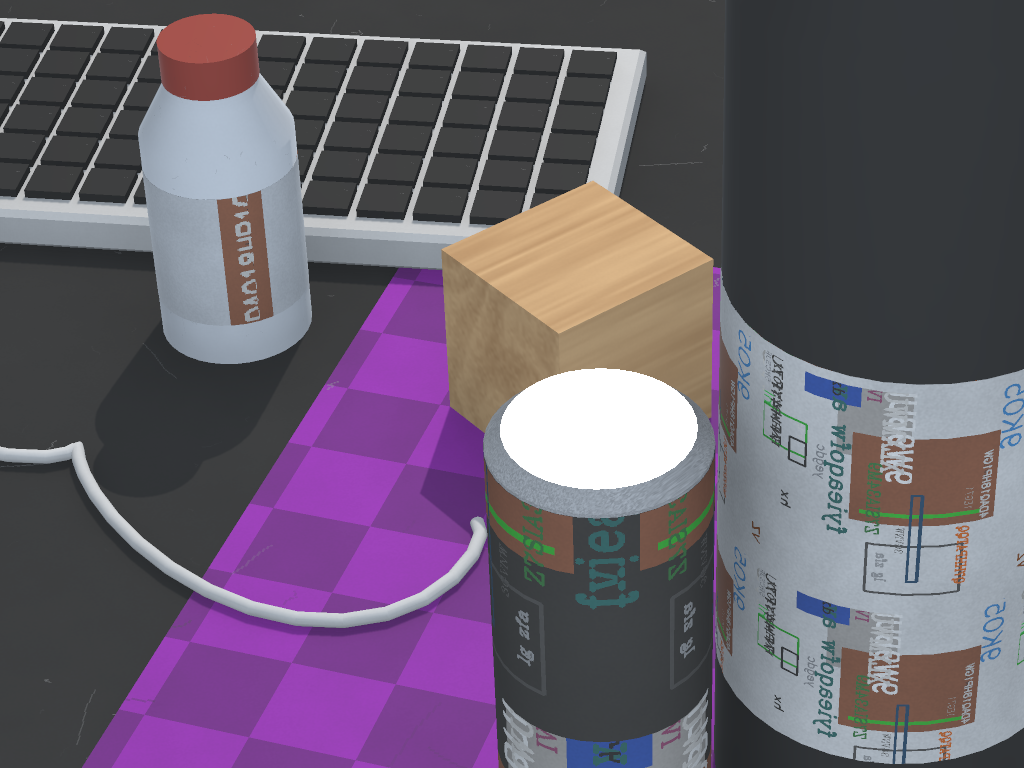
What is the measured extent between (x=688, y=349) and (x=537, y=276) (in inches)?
2.07

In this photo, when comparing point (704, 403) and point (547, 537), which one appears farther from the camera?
point (704, 403)

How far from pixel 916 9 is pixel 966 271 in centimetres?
6.1

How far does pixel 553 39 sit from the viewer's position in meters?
1.050

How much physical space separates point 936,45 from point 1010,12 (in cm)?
1.6

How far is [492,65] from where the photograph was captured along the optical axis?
1001mm

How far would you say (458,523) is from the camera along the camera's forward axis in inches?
32.42

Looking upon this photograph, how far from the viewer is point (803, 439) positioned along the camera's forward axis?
2.081ft

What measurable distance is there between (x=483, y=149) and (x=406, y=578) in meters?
0.209

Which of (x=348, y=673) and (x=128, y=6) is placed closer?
(x=348, y=673)

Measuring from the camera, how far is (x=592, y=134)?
0.965 meters

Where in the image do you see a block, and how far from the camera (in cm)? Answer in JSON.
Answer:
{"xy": [574, 302], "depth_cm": 81.0}

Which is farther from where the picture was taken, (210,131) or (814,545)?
(210,131)

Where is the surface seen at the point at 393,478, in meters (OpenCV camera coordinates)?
(-0.035, 0.028, 0.841)

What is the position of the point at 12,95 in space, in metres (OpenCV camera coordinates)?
(-0.177, -0.102, 0.995)

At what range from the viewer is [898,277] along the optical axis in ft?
1.960

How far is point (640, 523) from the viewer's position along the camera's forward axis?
0.624 metres

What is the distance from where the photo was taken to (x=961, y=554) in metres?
0.643
